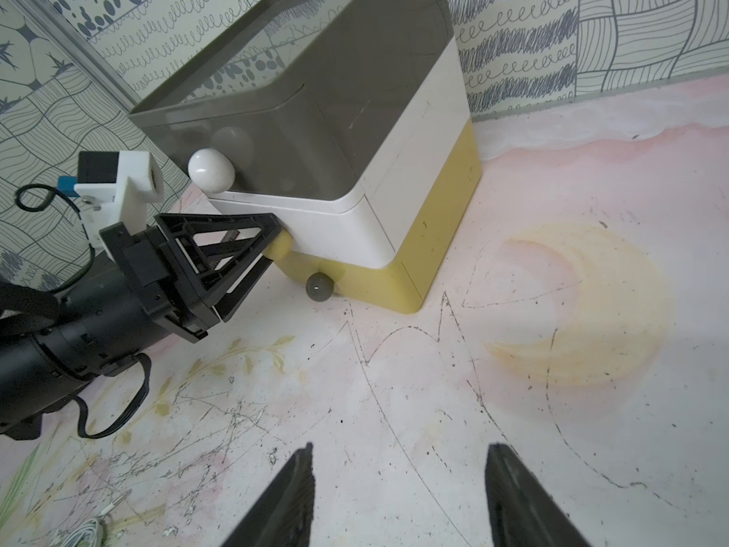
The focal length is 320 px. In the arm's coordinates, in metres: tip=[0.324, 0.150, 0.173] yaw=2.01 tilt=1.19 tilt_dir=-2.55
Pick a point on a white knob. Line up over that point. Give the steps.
White knob: at (210, 171)
Spot straight below the gripper: (485, 521)
Gap right in the image ≈ -0.128 m
Gap up in the image ≈ 0.170 m
Image right, in the arm's axes = (cos(yaw), sin(yaw)) = (cos(2.01), sin(2.01)) = (-0.425, 0.905)
Image up, in the arm's axes = (-sin(yaw), cos(yaw)) = (-0.905, -0.425)
Move = gap right × image right + gap up × image up = -0.128 × (-0.425, 0.905) + 0.170 × (-0.905, -0.425) = (-0.099, -0.188) m
Target = tip + move = (0.324, 0.150) + (-0.099, -0.188) = (0.225, -0.038) m
Length of the move = √((-0.099)² + (-0.188)²) = 0.212 m
Already lined up (within 0.02 m)? 0.212 ≥ 0.02, so no
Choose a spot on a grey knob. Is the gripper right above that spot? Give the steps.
Grey knob: at (318, 286)
Spot straight below the gripper: (485, 521)
Gap right in the image ≈ -0.127 m
Gap up in the image ≈ 0.177 m
Image right, in the arm's axes = (cos(yaw), sin(yaw)) = (cos(2.01), sin(2.01)) = (-0.425, 0.905)
Image up, in the arm's axes = (-sin(yaw), cos(yaw)) = (-0.905, -0.425)
Move = gap right × image right + gap up × image up = -0.127 × (-0.425, 0.905) + 0.177 × (-0.905, -0.425) = (-0.106, -0.190) m
Target = tip + move = (0.324, 0.150) + (-0.106, -0.190) = (0.218, -0.040) m
Length of the move = √((-0.106)² + (-0.190)²) = 0.218 m
Lined up (within 0.02 m)? 0.218 ≥ 0.02, so no
